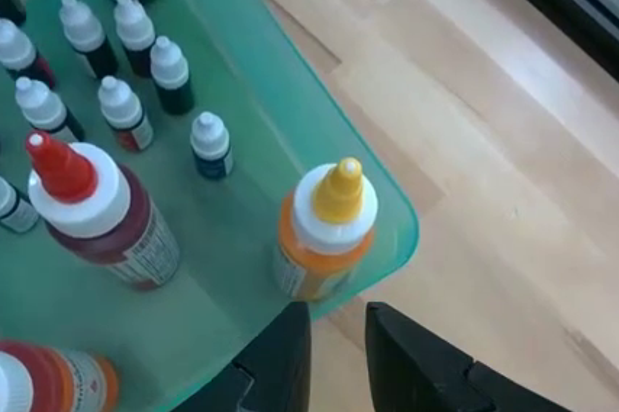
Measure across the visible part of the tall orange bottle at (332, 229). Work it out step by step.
Physical size ≈ 3.1 cm
Edges: (280, 221), (373, 236)
Apparent size = sqrt((373 - 280)^2 + (236 - 221)^2) = 94 px
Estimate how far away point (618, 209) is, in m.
0.266
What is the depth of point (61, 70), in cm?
25.8
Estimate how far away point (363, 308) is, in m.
0.239
